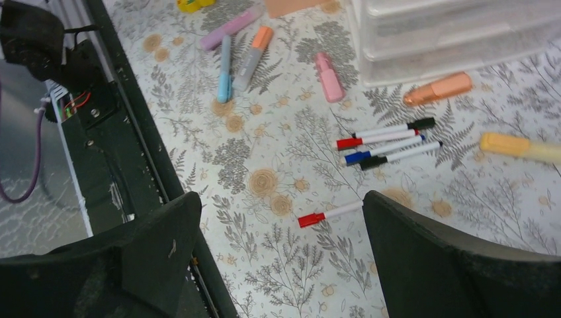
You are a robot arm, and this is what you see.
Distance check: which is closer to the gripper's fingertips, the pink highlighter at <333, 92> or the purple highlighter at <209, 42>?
pink highlighter
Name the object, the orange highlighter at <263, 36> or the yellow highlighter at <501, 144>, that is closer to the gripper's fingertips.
yellow highlighter
